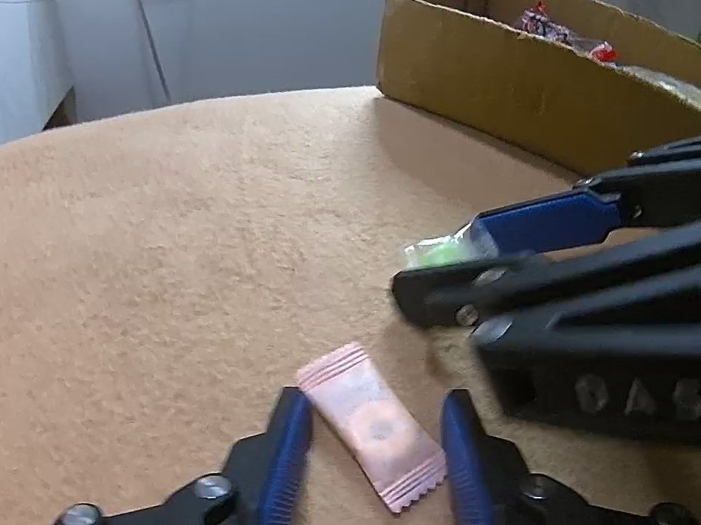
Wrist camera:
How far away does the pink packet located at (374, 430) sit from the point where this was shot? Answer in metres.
0.117 m
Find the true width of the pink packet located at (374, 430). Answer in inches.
0.8 in
